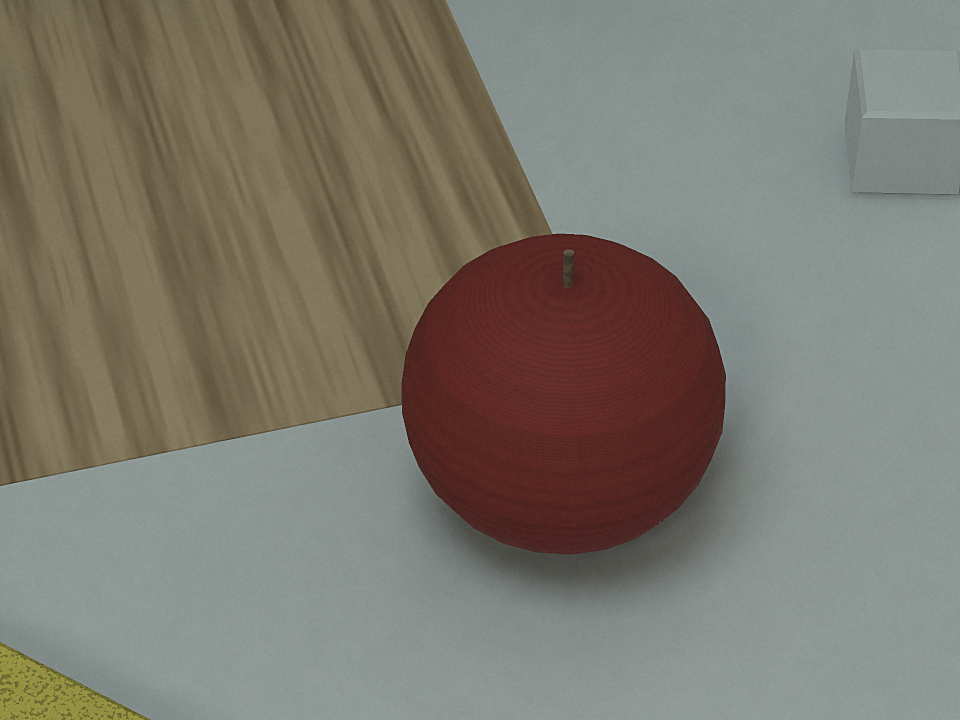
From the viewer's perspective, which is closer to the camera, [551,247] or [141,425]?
[551,247]

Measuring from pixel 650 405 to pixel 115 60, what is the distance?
0.259 meters

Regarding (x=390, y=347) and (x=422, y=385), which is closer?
(x=422, y=385)

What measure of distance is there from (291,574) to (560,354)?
0.096 meters

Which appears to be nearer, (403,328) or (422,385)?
(422,385)

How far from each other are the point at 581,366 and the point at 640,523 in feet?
0.151

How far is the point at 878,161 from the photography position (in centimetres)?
77.7

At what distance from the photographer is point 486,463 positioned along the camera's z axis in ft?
2.121

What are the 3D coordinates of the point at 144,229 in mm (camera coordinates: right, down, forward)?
(-95, -37, 774)

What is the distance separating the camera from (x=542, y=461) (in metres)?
0.641

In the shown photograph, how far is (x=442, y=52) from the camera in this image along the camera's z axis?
0.831m

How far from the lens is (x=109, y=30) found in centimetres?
83.8

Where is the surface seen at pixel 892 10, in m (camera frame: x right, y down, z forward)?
(0.128, -0.108, 0.848)

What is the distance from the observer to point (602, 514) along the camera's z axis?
651 millimetres

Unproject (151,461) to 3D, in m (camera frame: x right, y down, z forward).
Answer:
(-0.085, 0.026, 0.711)

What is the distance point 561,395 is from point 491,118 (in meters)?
0.189

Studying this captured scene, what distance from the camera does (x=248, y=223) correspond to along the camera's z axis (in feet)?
2.546

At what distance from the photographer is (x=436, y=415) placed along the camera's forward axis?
65.3 cm

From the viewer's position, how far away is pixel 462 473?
2.140 feet

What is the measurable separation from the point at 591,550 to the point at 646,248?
0.129 metres
